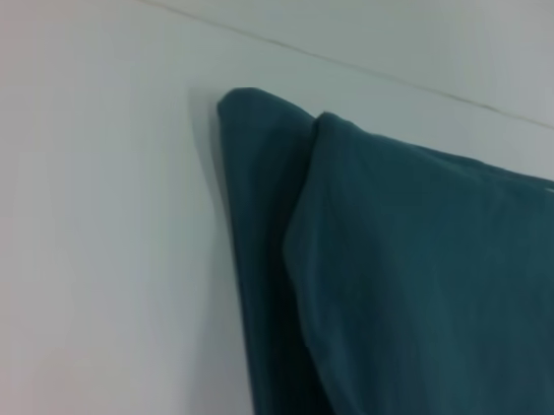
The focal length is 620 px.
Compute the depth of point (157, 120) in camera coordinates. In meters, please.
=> Roughly 0.275 m
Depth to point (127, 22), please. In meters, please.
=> Roughly 0.300 m
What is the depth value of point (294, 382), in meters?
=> Roughly 0.231 m
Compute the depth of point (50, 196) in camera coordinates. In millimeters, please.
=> Roughly 229 mm
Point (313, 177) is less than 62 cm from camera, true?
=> Yes
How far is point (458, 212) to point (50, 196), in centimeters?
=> Roughly 20.8 cm
